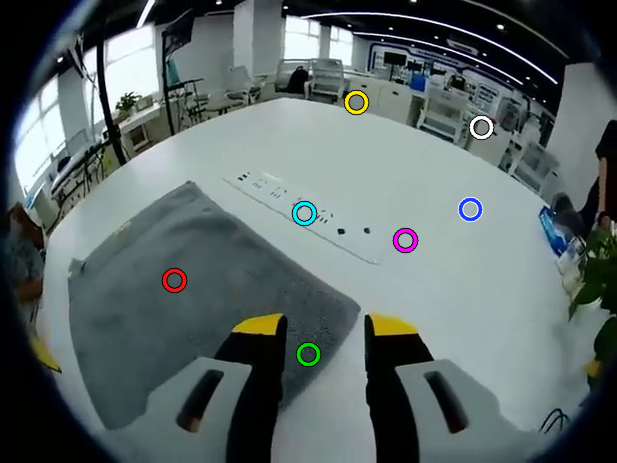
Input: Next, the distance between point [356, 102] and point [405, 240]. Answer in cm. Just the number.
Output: 251.3
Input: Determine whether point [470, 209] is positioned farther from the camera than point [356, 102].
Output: nope
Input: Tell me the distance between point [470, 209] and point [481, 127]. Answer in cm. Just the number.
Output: 208.5
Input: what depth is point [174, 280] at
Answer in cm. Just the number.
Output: 18.6
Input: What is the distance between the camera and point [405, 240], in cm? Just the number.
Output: 24.7
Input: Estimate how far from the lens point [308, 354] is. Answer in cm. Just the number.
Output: 14.9
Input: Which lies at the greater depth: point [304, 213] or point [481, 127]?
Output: point [481, 127]
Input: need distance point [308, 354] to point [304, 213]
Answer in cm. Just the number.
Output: 17.8
